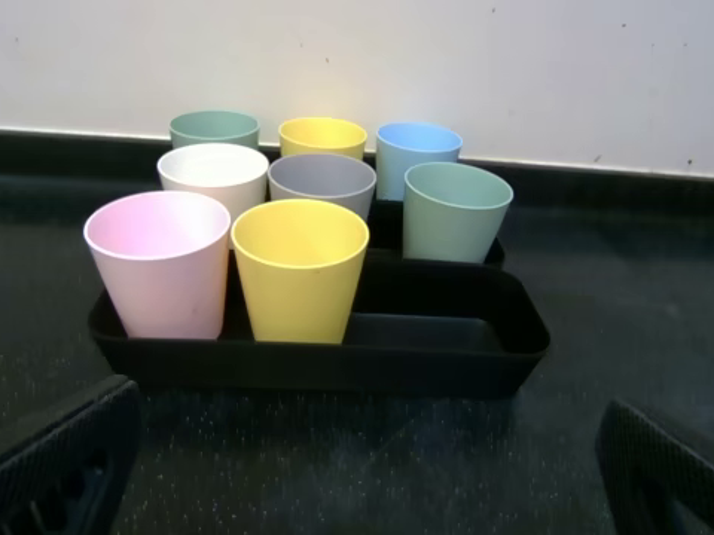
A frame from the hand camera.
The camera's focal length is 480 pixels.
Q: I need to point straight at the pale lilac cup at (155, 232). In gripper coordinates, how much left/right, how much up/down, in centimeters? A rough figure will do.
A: Left by 13 centimeters and down by 4 centimeters.
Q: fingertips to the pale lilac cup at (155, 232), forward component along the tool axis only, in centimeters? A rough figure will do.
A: 19 centimeters.
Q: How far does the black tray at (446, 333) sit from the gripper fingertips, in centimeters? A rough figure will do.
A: 25 centimeters.
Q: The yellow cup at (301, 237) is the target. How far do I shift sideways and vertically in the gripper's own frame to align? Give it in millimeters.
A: Left by 40 millimeters and down by 41 millimeters.
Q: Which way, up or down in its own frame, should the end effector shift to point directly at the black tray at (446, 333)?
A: Down.
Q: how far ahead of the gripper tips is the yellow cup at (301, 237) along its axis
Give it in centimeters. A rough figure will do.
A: 20 centimeters.
